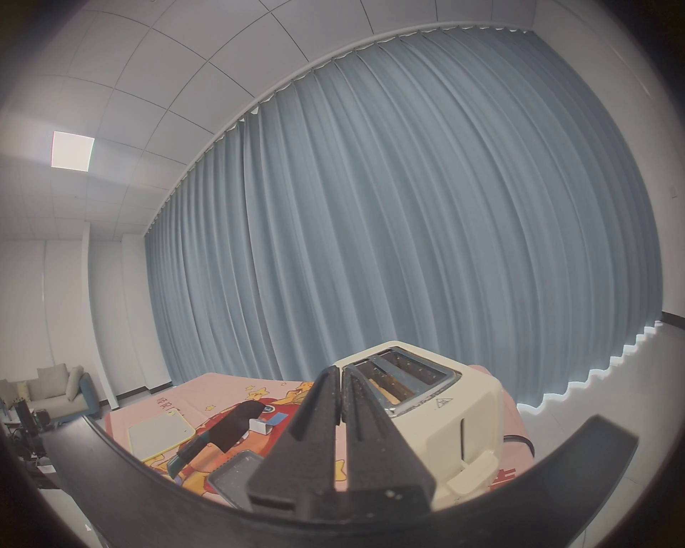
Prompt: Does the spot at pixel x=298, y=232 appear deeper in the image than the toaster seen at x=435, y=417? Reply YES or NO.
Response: YES

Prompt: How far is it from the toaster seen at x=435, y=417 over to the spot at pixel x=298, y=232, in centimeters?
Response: about 109.1 cm

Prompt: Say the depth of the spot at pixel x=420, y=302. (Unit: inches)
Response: about 33.7 in

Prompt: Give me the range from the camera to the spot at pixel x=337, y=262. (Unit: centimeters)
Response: about 100.7 cm

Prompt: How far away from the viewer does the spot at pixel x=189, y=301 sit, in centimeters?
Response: about 167.6 cm

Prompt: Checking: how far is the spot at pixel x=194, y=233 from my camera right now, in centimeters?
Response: about 158.2 cm

